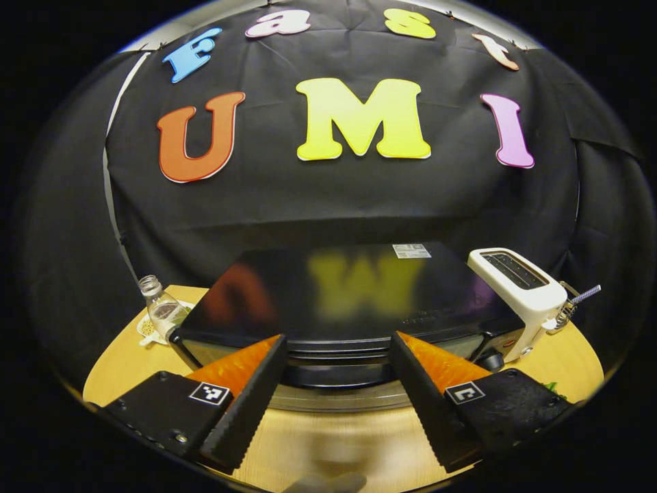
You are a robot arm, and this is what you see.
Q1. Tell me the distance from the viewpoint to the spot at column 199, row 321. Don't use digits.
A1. one hundred fifty-seven millimetres

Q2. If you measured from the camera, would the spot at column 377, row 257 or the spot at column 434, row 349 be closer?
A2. the spot at column 434, row 349

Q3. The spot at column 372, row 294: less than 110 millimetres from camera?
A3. nope

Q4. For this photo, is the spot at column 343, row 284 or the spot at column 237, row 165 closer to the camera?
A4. the spot at column 343, row 284

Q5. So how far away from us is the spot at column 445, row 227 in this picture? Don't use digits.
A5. five hundred twenty-two millimetres

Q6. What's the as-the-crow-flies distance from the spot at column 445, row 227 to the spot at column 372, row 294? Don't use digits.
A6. four hundred forty-eight millimetres

